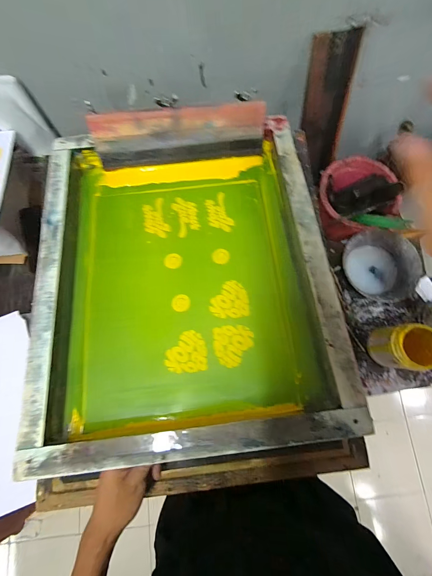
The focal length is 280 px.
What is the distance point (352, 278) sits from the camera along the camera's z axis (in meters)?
0.623

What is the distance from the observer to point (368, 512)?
4.250 feet

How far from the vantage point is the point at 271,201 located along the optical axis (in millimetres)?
474

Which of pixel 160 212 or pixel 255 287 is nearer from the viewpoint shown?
pixel 255 287

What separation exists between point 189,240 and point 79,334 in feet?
0.707

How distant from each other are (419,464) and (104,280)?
5.086 ft

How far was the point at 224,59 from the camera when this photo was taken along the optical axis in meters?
0.608

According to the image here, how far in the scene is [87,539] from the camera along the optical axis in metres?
0.340

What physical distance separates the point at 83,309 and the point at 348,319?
0.527m

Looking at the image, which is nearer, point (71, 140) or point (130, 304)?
point (130, 304)

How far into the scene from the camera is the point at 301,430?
32.8 cm

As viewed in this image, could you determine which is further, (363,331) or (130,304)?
(363,331)

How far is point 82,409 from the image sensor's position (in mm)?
364

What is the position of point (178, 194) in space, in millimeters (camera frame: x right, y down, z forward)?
(-65, -163, 485)

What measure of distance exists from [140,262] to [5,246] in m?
0.392

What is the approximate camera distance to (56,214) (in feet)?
1.389

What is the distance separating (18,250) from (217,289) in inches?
20.32

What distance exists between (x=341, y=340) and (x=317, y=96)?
46.7 centimetres

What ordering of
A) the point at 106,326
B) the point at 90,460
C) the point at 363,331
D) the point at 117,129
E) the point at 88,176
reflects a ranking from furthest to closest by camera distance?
the point at 363,331 > the point at 88,176 > the point at 117,129 > the point at 106,326 > the point at 90,460

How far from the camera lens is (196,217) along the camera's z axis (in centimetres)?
46.5

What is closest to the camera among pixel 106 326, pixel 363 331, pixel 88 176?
pixel 106 326

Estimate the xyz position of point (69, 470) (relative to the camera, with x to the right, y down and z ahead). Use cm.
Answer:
(-16.0, 20.0, 30.4)

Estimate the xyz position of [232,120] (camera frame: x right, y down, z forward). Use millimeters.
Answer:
(27, -274, 453)
